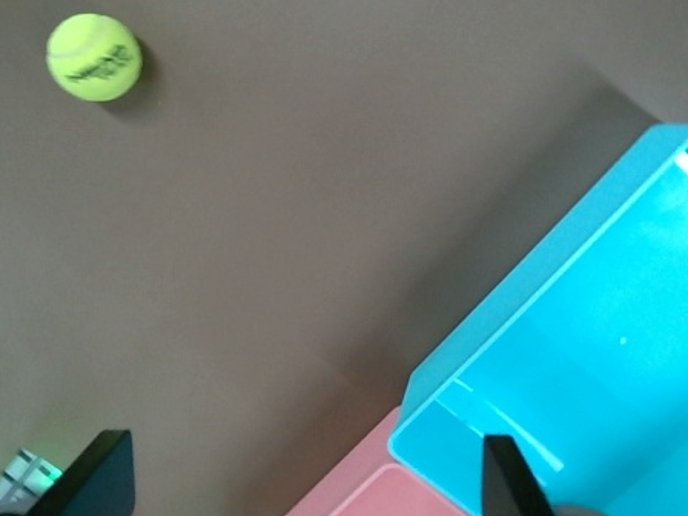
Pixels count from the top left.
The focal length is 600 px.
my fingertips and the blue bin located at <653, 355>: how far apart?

approximately 432 millimetres

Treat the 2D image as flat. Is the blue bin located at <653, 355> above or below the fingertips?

above

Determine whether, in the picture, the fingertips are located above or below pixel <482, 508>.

above

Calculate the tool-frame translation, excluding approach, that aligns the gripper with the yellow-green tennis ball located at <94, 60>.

left: 176 millimetres; up: 152 millimetres

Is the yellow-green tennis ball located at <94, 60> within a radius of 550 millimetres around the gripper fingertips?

yep

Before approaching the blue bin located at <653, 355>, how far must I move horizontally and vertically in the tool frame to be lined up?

right: 269 millimetres; down: 84 millimetres

